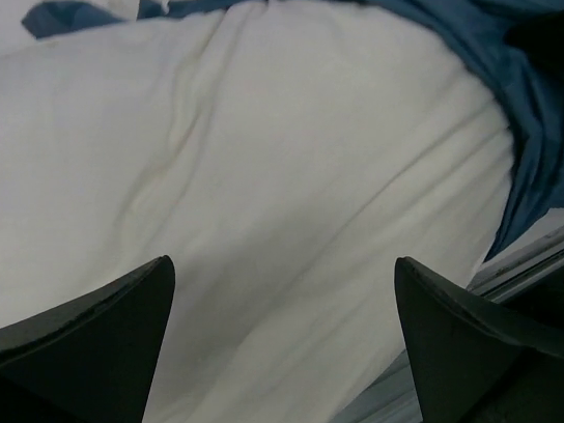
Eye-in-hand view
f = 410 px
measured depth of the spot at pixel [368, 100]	23.7 centimeters
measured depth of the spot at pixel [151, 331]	12.9 centimeters
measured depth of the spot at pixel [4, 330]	8.7 centimeters
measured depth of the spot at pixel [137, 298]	11.8 centimeters
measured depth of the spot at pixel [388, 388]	38.8 centimeters
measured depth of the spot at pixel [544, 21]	26.3 centimeters
